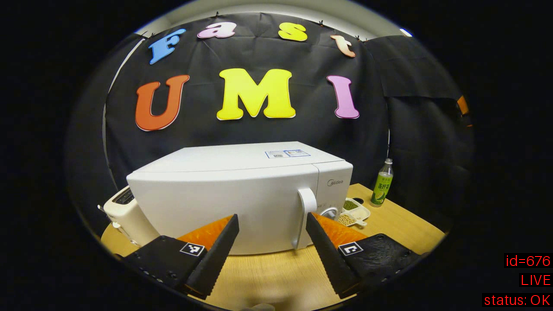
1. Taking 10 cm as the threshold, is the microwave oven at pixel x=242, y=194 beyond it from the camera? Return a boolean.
true
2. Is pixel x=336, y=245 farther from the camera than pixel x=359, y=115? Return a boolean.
false
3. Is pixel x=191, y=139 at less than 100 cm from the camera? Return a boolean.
true
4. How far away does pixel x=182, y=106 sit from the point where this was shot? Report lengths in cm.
around 44.5 cm
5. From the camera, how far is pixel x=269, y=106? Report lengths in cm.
around 55.1 cm
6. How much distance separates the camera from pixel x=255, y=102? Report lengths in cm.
around 53.4 cm
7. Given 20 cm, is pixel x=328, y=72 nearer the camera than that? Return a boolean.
false
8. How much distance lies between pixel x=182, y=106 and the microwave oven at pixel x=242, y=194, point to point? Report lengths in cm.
around 52.9 cm
